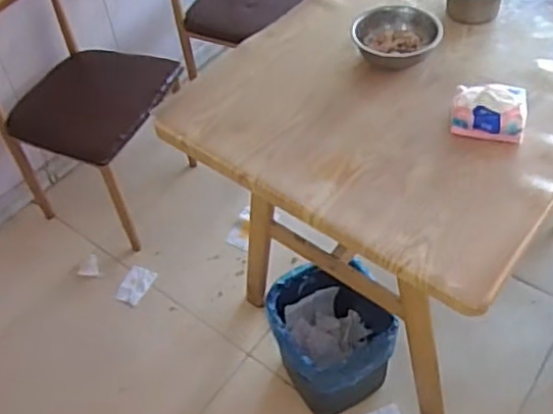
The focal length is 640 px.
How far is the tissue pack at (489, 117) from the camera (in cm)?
113.3
